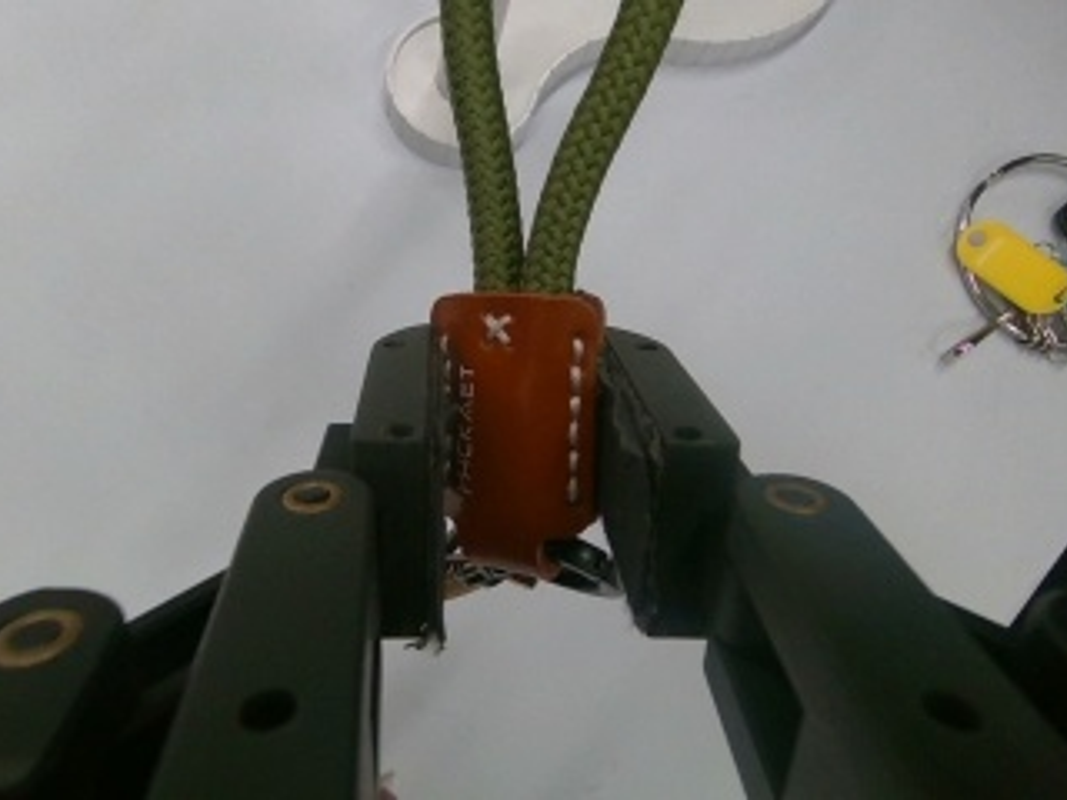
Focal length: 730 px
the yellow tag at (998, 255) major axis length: 1.9 inches
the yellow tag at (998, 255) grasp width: 0.8 inches
